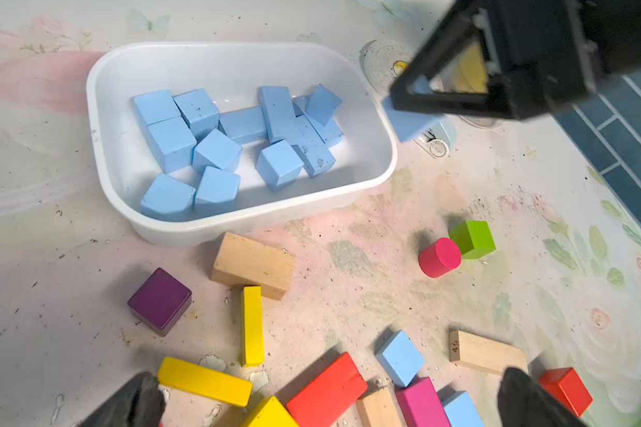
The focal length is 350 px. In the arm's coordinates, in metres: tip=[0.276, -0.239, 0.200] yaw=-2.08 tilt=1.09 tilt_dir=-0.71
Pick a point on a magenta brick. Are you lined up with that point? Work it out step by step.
Magenta brick: at (428, 425)
Where the gripper would land if it went straight down: (238, 402)
Offset right in the picture ≈ 0.147 m
Offset up in the picture ≈ -0.012 m
Picture right, in the arm's axes = (cos(yaw), sin(yaw)) = (cos(-2.08), sin(-2.08)) = (-0.487, -0.873)
Picture up, in the arm's axes = (-sin(yaw), cos(yaw)) = (0.873, -0.487)
Move = offset right × picture right + offset up × picture up = 0.147 × (-0.487, -0.873) + (-0.012) × (0.873, -0.487) = (-0.082, -0.122) m
New position = tip + move = (0.276, -0.239) + (-0.082, -0.122) = (0.194, -0.361) m
Length of the move = √((-0.082)² + (-0.122)²) = 0.147 m
Lined up (within 0.02 m)? 0.147 ≥ 0.02, so no
